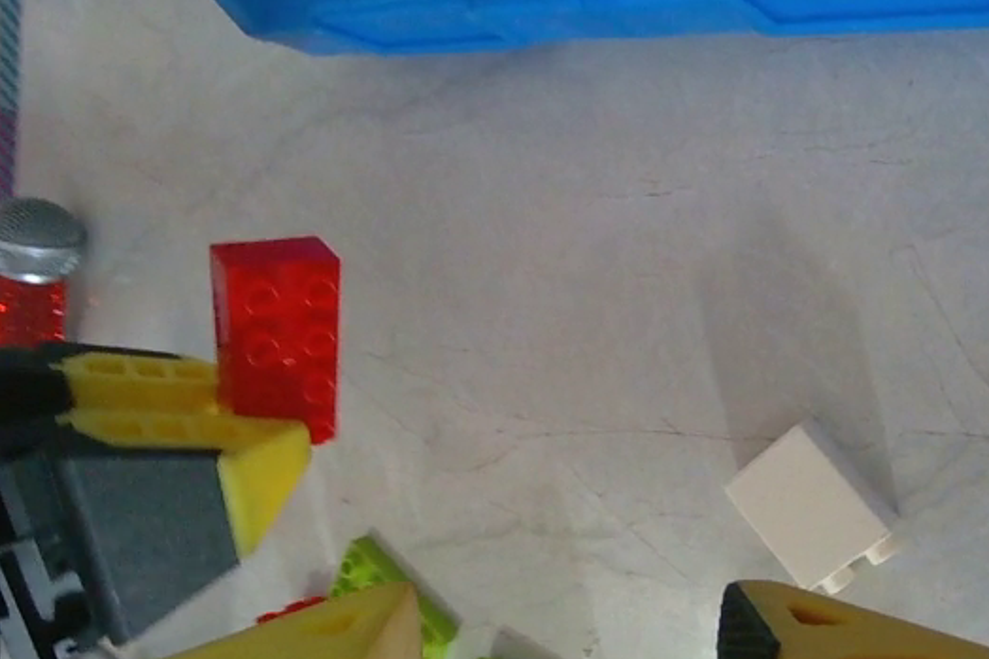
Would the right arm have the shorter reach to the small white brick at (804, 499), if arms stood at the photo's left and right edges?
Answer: yes
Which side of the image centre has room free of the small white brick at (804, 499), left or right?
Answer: left
